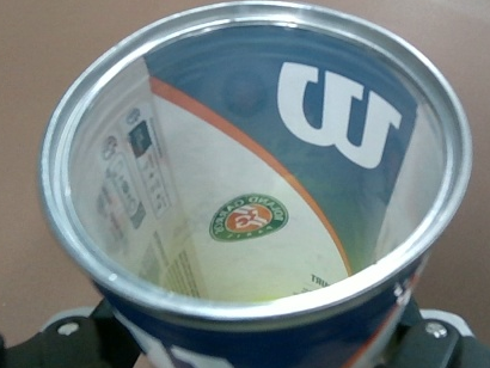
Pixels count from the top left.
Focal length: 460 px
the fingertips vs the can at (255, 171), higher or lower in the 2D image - lower
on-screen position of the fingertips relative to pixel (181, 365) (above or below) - above
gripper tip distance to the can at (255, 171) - 4.5 cm
